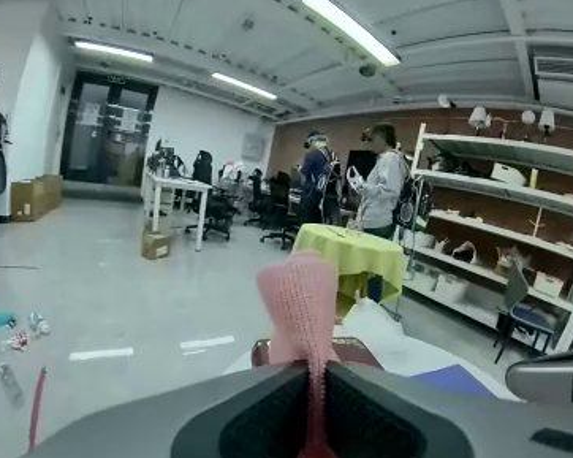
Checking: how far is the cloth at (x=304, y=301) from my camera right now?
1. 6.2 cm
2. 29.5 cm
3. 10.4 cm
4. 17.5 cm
3
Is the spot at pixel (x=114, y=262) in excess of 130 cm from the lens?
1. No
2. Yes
2
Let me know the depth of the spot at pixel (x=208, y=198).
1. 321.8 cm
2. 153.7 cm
1
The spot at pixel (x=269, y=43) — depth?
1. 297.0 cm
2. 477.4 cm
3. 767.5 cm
1
